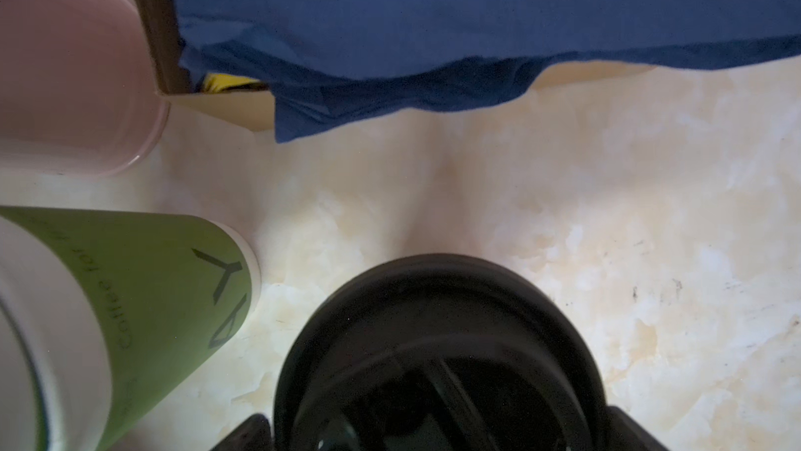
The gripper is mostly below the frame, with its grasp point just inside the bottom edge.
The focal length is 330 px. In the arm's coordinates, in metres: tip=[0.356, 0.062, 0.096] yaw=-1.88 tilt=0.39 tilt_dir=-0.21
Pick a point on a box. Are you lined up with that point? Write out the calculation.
Box: at (157, 8)
Going straight down, the gripper lands at: (437, 430)
Gap right in the picture ≈ -0.100 m
Gap up in the picture ≈ 0.122 m
Picture right, in the arm's axes = (cos(yaw), sin(yaw)) = (cos(-1.88), sin(-1.88)) = (-0.304, -0.953)
Picture up, in the arm's axes = (-sin(yaw), cos(yaw)) = (0.953, -0.304)
Move = gap right × picture right + gap up × picture up = -0.100 × (-0.304, -0.953) + 0.122 × (0.953, -0.304) = (0.147, 0.058) m
New position = tip + move = (0.356, 0.062) + (0.147, 0.058) = (0.503, 0.120) m
Length of the move = √(0.147² + 0.058²) = 0.158 m
Lined up (within 0.02 m)? 0.158 ≥ 0.02, so no
